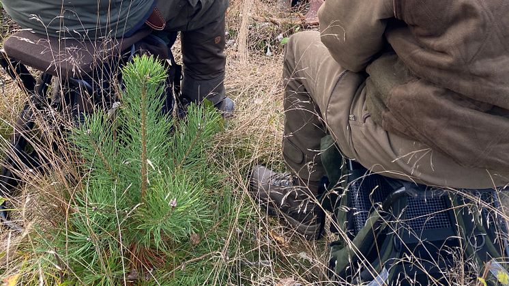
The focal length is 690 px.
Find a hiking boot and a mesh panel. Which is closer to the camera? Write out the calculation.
Hiking boot: pixel (287, 201), depth ≈ 217.3 cm
Mesh panel: pixel (414, 208), depth ≈ 174.8 cm
Comparison: 174.8 < 217.3
Closer: mesh panel
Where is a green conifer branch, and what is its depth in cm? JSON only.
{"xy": [144, 141], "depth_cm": 159.9}
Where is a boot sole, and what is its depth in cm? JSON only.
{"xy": [297, 224], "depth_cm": 212.5}
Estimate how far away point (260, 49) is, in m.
3.163
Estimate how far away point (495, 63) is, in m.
1.431
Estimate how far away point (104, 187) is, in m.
1.676
